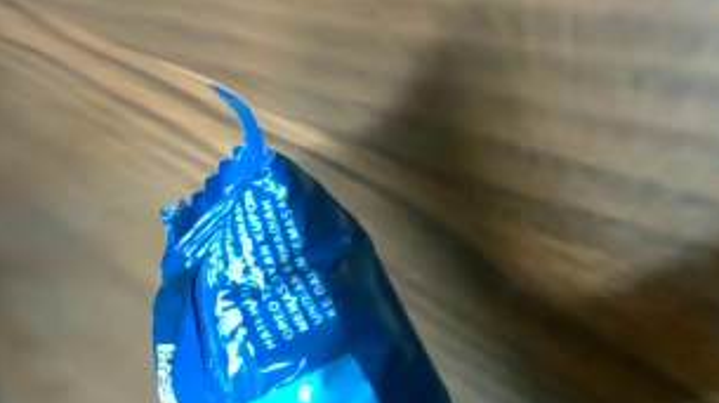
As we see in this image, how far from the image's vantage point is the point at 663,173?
4.02 inches

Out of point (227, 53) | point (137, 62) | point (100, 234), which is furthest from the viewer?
point (100, 234)

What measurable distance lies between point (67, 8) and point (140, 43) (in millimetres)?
37

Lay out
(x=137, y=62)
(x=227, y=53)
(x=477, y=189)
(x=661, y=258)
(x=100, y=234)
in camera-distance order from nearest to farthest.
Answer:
(x=661, y=258) → (x=477, y=189) → (x=227, y=53) → (x=137, y=62) → (x=100, y=234)

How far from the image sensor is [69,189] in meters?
0.25

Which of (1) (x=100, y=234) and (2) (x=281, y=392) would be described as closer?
(2) (x=281, y=392)

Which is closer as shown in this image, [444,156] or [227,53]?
[444,156]

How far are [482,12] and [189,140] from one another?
9.3cm

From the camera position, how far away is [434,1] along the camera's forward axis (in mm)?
121

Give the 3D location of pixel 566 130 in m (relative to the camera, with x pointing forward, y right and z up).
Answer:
(0.111, 0.030, 0.010)

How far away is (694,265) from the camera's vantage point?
103 millimetres

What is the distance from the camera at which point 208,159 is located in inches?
7.19

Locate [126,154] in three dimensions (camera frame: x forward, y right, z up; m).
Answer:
(0.213, -0.064, 0.013)

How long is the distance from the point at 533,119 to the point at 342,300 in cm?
4.5

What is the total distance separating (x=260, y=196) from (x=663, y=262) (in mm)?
56

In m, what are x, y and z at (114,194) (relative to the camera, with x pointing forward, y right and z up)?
(0.226, -0.072, 0.002)

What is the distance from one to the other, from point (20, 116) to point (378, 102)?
171 millimetres

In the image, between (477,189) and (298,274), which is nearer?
(298,274)

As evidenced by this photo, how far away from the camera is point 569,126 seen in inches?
4.36

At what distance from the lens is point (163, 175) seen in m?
0.20

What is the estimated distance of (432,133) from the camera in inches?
5.11

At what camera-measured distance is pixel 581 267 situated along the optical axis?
0.12 m

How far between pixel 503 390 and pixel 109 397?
198 mm
